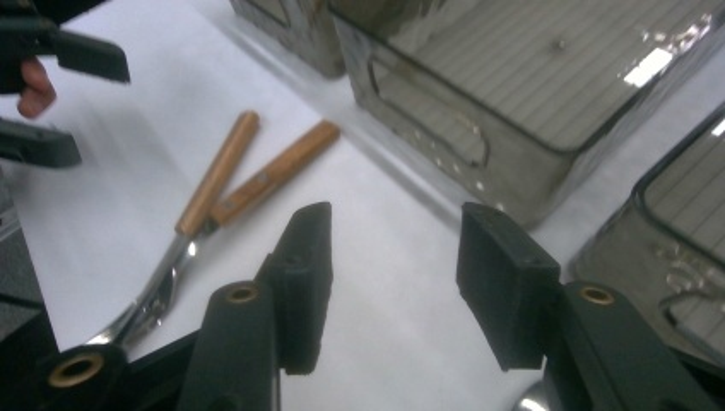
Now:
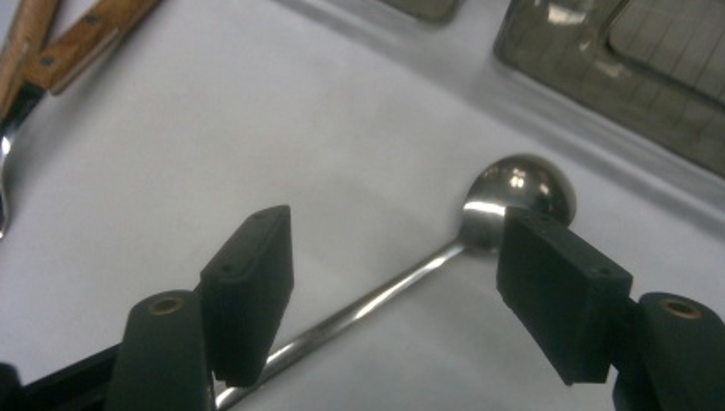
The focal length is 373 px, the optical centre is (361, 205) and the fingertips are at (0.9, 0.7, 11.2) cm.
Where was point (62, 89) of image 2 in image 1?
[230, 224]
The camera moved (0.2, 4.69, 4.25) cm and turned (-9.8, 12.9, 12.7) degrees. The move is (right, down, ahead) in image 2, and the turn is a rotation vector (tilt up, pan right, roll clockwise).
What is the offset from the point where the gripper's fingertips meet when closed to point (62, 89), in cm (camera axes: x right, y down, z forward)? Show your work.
Same point in image 1: (230, 224)
Lens distortion: small
Without the rotation = (230, 224) rotated by (9.8, -12.9, -12.7) degrees = (128, 200)
Shift in y = 200 − 89 = 111 px
Pixels from centre = 200 − 205 = -5 px
Depth = (focal length × move down − pixels from centre × move ahead) / shift = (373 × 4.69 − (-5) × 4.25) / 111 = (1749.37 − (-21.25)) / 111 = 1770.62 / 111 = 16.0 cm
Right of the camera ≈ -13.0 cm
Down from the camera ≈ -5.0 cm
Offset = (right, down, depth) − fingertips = (-13.0, -5.0, 16.0) − (0.9, 0.7, 11.2) = (-13.9, -5.7, 4.8) cm
If I closed now, would that point be between the fingertips? no
